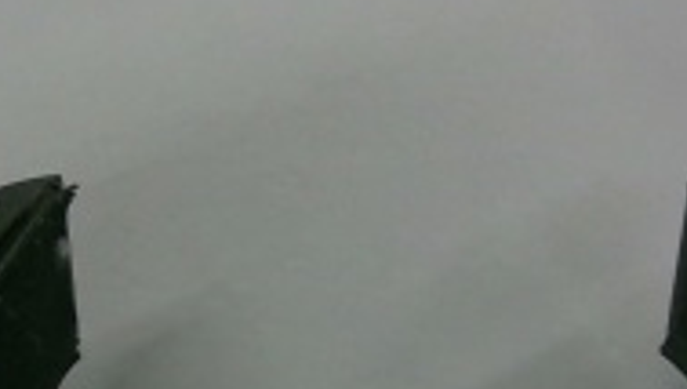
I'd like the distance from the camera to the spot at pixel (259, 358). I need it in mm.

Around 116 millimeters

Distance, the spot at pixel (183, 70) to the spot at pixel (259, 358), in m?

Around 0.057 meters

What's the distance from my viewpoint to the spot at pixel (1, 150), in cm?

Around 13.3 centimeters

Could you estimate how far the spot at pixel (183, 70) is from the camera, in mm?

Around 144 millimeters

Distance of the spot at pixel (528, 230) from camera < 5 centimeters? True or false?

False

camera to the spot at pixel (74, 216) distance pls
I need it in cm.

Around 12.6 centimeters

